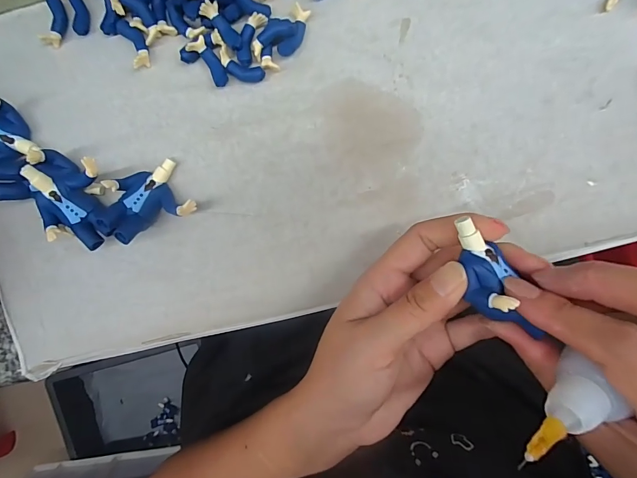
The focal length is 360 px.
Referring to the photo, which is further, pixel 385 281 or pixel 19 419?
pixel 19 419

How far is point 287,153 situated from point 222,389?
0.774ft

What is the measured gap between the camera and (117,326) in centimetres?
23.0

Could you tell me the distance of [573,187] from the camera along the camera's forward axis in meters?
0.232

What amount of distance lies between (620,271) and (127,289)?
25.1 cm

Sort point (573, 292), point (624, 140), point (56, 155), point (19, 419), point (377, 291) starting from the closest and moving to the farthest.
point (573, 292)
point (377, 291)
point (56, 155)
point (624, 140)
point (19, 419)

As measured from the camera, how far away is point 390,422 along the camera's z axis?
0.191 m

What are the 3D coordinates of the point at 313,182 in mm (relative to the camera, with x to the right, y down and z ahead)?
(-4, -35, 226)

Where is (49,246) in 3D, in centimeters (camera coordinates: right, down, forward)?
(-17.8, 0.5, 22.4)

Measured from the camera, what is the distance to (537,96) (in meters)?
0.227

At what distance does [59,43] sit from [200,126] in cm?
10.3

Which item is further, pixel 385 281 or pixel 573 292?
pixel 385 281

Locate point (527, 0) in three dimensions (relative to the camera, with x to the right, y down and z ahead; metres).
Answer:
(0.120, -0.139, 0.224)

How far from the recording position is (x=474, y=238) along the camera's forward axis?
0.557ft

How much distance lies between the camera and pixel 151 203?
0.216 metres

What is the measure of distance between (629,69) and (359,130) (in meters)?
0.157

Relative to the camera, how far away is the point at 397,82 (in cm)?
22.4

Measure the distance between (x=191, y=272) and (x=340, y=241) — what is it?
0.324ft

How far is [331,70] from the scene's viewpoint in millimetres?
223

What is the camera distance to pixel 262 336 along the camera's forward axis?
32.3 cm

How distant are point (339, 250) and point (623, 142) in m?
0.176

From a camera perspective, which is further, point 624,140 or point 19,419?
point 19,419

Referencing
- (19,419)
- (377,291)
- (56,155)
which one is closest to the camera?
(377,291)
